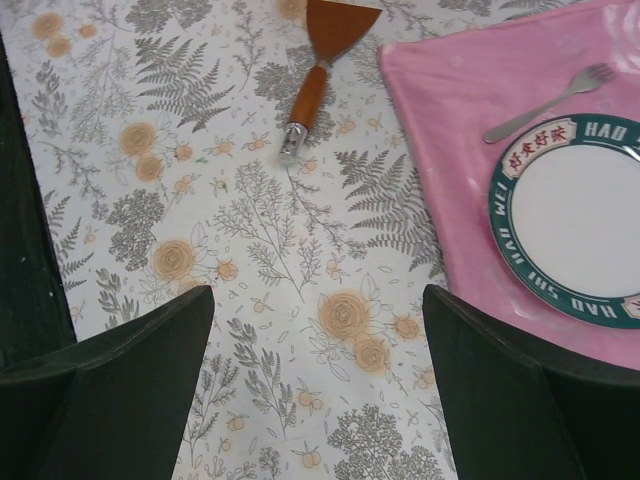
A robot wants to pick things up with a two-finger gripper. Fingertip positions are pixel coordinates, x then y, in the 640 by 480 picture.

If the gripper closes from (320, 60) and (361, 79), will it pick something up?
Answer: No

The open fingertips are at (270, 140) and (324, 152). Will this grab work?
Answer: Yes

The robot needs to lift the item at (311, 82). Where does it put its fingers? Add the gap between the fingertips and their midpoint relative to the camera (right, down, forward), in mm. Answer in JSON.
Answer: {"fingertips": [[286, 110], [328, 119]], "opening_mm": 46, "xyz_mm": [-14, -134, 407]}

